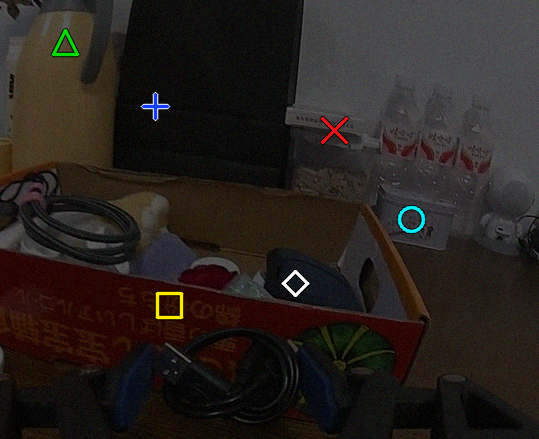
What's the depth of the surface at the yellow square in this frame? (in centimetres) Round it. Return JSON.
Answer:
{"estimate_cm": 19}
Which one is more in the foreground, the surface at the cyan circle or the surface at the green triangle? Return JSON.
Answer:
{"estimate": "surface at the green triangle"}
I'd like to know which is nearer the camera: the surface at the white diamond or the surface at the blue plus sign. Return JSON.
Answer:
{"estimate": "surface at the white diamond"}
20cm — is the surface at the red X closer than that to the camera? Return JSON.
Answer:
{"estimate": false}
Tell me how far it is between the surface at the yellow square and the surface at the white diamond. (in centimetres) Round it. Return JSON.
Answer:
{"estimate_cm": 8}
